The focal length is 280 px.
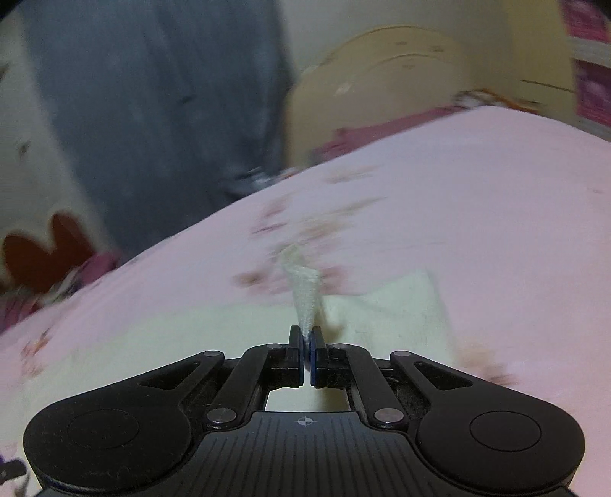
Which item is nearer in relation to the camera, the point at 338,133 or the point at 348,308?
the point at 348,308

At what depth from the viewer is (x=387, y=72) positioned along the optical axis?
4.446ft

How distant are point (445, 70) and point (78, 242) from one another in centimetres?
262.9

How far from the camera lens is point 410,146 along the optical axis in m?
0.494

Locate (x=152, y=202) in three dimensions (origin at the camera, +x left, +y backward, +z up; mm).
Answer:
(876, -1434, 347)

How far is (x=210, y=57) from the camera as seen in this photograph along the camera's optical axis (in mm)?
1120

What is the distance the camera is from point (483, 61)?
136.4cm

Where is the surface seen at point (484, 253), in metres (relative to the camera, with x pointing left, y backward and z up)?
(-0.180, -0.246, 0.010)

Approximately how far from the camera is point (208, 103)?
4.110 ft

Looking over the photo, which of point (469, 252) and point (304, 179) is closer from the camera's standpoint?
point (469, 252)

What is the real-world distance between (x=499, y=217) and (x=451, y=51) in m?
1.863

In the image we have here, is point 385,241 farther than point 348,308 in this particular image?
Yes

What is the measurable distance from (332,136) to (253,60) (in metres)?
0.626

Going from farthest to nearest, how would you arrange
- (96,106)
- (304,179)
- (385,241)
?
(96,106), (304,179), (385,241)

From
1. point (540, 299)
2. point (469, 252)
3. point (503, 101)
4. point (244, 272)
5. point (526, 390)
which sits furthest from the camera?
point (503, 101)

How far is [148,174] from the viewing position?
4.424 feet

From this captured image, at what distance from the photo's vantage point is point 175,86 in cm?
113.2

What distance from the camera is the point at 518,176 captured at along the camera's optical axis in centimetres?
31.3

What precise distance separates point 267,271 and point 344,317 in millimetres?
133

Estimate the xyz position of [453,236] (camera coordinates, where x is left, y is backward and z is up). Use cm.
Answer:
(-16.1, -28.0, 2.9)

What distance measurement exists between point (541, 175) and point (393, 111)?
56.94 inches

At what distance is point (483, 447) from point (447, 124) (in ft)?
2.159

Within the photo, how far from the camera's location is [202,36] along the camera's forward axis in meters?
1.038
